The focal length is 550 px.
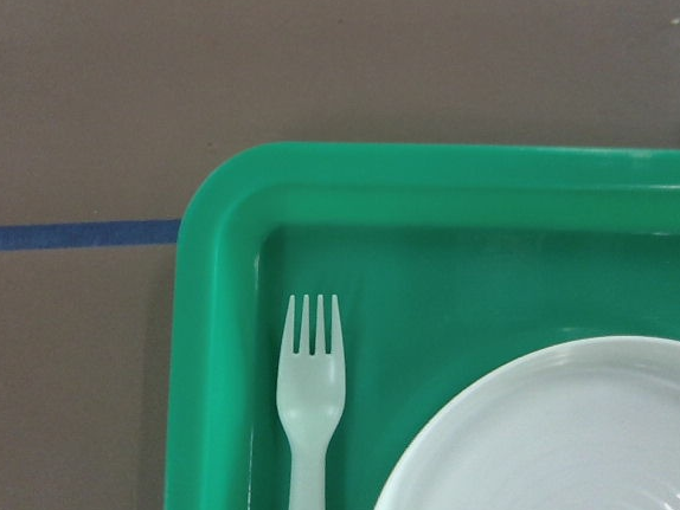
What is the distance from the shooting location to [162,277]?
215mm

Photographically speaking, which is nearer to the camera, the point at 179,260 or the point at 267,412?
the point at 179,260

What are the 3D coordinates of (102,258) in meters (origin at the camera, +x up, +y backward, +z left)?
(-0.001, -0.216, 0.094)

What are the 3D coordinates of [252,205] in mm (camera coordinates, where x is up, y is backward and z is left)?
(17, -189, 30)

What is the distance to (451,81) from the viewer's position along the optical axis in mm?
220

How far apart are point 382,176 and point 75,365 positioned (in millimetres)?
140

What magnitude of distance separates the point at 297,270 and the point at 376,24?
10.4 centimetres

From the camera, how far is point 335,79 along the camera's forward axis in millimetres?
220

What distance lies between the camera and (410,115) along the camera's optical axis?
21.9 cm

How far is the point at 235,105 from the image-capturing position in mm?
219

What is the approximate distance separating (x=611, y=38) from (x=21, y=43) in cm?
23.8

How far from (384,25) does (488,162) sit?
80mm

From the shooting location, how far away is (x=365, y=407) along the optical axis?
21.0cm

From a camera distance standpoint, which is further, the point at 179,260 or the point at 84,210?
the point at 84,210

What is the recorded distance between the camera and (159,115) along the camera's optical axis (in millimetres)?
219

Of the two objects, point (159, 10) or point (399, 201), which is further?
point (159, 10)

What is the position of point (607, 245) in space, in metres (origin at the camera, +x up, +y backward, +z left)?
(0.004, -0.213, -0.102)

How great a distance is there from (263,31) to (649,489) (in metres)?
0.229

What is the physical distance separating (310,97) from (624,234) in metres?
0.133

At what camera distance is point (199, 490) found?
0.175 metres

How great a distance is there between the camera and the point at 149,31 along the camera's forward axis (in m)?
0.220
